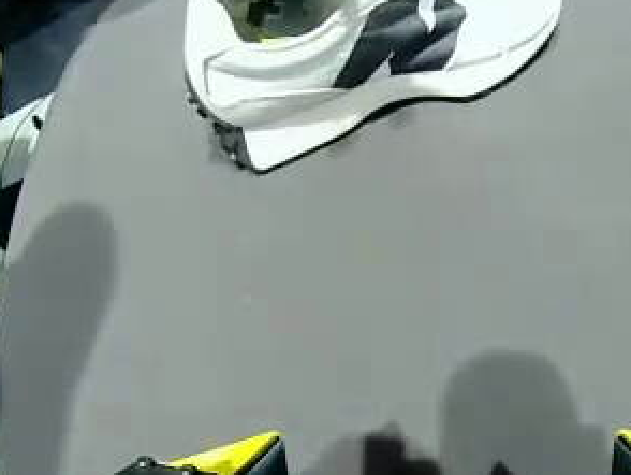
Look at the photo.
Find the depth of the point at (116, 433). (Unit: cm) Round it. Answer: Roughly 26 cm
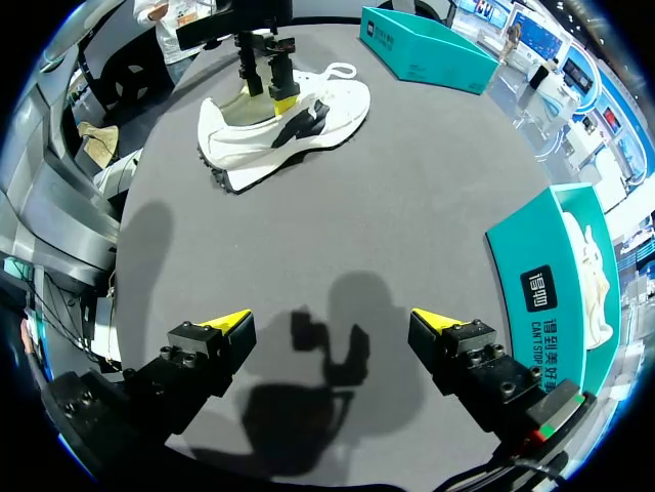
Find the depth of the point at (270, 296). (Unit: cm) Round it. Answer: Roughly 24 cm
